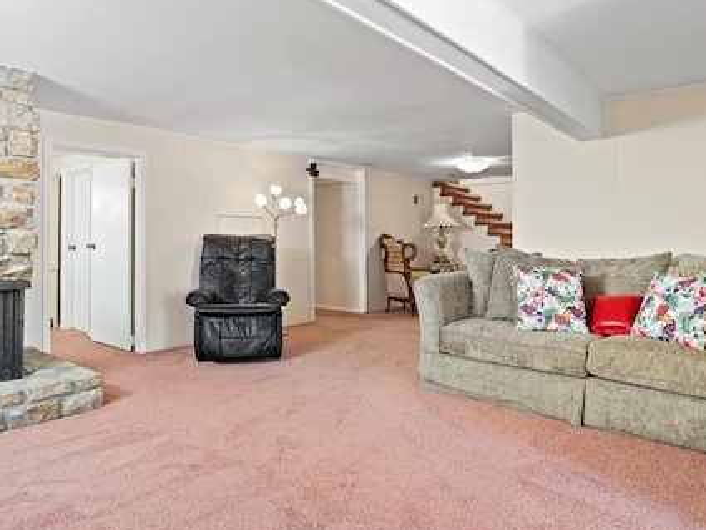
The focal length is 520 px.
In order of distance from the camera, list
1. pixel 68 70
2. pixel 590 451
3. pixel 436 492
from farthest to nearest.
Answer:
pixel 68 70 > pixel 590 451 > pixel 436 492

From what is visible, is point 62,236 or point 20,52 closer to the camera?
point 20,52

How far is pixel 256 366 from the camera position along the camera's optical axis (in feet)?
13.9

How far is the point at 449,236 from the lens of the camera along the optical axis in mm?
8450

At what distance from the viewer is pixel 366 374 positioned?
401cm

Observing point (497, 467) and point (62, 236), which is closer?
point (497, 467)

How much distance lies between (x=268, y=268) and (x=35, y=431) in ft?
8.48

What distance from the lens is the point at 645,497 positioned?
7.04 ft

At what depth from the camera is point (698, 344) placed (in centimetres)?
274

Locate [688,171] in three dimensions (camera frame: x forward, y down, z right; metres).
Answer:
(3.78, -0.67, 2.39)

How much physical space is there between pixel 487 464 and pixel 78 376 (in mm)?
2393

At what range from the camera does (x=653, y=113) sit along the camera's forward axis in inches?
153

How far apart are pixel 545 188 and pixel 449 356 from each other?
1818 mm

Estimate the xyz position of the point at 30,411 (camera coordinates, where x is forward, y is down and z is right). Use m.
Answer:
(2.87, 0.82, -1.81)

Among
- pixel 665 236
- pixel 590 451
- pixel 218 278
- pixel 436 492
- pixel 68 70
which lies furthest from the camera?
pixel 218 278

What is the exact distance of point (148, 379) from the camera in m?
3.81

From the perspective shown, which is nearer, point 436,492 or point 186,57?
point 436,492

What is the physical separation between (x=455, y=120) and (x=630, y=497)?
10.7 feet

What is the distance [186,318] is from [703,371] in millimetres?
4173

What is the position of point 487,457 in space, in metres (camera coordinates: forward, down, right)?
(2.49, 0.89, 0.62)

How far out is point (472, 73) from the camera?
246cm

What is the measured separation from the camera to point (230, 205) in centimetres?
546

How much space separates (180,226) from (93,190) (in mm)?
1088
